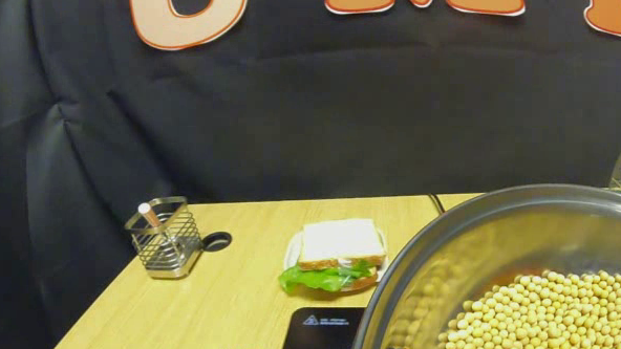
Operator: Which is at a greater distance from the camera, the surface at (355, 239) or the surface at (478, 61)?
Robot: I'd go with the surface at (478, 61).
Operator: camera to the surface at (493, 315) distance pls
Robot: It's 17.3 centimeters away.
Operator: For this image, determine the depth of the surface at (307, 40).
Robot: That's 56.8 centimeters.
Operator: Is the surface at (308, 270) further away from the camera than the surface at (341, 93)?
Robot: no
